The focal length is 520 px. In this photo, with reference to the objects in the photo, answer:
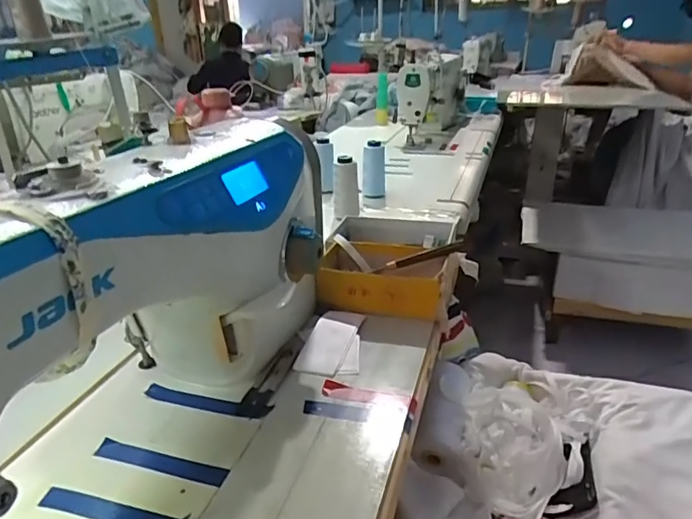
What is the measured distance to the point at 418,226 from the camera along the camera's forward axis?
0.727 meters

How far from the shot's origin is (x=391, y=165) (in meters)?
1.337

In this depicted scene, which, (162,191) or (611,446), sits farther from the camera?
(611,446)

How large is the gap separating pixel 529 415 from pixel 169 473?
50.5 cm

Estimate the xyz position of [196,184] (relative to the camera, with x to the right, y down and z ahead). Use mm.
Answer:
(-110, -55, 382)

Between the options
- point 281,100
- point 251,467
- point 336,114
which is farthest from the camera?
point 281,100

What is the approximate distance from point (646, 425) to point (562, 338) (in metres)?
1.179

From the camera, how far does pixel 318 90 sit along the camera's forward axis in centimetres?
215.0

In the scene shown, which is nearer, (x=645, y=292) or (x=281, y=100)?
(x=645, y=292)

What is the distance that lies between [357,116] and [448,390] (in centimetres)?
142.2

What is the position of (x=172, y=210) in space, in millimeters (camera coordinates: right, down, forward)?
(-119, -34, 356)

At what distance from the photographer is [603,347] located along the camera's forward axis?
1.789 metres

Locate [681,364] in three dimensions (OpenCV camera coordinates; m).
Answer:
(1.108, 0.347, 1.718)

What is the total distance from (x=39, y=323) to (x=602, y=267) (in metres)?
1.730

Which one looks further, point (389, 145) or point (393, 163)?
point (389, 145)

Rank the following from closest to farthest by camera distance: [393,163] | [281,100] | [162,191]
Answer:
[162,191], [393,163], [281,100]

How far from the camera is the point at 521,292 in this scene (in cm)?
225.5

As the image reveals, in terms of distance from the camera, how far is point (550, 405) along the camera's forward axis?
0.779 meters

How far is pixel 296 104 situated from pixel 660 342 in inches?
65.64

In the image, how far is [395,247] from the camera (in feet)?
2.110

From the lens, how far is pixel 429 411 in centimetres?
72.6

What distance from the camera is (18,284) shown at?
0.863 feet

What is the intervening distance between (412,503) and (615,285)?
136.4cm
